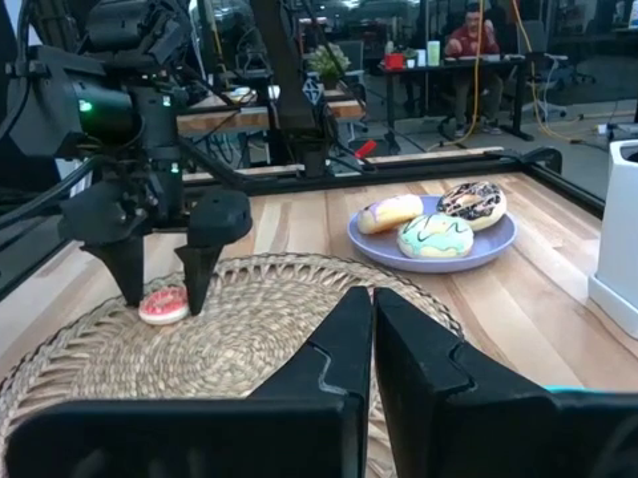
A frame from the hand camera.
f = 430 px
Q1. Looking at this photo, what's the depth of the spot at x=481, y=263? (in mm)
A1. About 455 millimetres.

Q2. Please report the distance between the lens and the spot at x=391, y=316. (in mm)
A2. About 87 millimetres.

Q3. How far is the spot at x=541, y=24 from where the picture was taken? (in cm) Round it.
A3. About 362 centimetres.

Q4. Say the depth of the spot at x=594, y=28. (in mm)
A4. About 3676 millimetres.

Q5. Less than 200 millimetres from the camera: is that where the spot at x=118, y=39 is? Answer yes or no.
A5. No.

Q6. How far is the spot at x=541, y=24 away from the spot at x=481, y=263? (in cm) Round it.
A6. About 408 centimetres.

